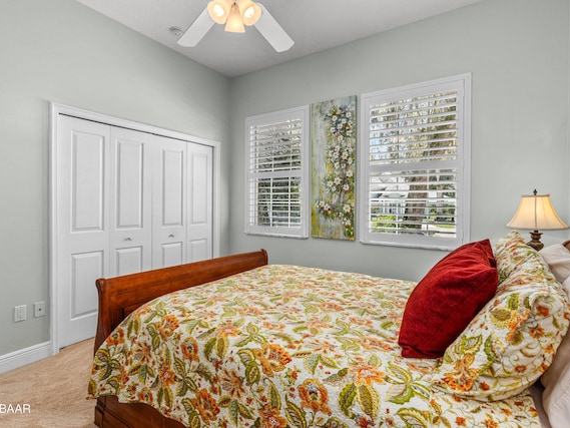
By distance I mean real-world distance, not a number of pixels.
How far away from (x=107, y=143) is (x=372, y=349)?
9.40 feet

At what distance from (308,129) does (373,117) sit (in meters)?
0.74

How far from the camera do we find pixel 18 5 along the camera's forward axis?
2332 mm

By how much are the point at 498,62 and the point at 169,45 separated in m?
3.09

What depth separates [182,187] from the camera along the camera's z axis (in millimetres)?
3691

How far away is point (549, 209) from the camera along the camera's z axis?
226 cm

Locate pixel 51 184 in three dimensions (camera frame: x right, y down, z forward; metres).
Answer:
(-1.87, -0.23, 2.52)

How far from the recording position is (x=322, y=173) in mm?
3565

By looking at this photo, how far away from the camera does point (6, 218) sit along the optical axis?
2.30m

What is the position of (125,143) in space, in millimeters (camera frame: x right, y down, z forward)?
(-1549, -682, 3093)

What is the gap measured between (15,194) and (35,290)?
2.48ft

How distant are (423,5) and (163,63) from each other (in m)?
2.55

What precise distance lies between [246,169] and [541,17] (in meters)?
3.06

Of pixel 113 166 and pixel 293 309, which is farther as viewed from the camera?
pixel 113 166

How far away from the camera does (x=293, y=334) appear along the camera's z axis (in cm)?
132

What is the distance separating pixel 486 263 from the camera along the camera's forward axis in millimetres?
1357

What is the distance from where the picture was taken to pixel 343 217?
3429mm

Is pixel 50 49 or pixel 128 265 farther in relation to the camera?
pixel 128 265

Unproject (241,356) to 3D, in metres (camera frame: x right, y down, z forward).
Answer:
(-0.16, 0.54, 1.22)

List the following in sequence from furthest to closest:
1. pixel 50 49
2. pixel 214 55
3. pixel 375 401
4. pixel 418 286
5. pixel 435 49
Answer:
pixel 214 55, pixel 435 49, pixel 50 49, pixel 418 286, pixel 375 401

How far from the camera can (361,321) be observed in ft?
4.96

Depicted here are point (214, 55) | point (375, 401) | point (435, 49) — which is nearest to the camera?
point (375, 401)

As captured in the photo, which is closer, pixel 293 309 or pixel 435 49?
pixel 293 309
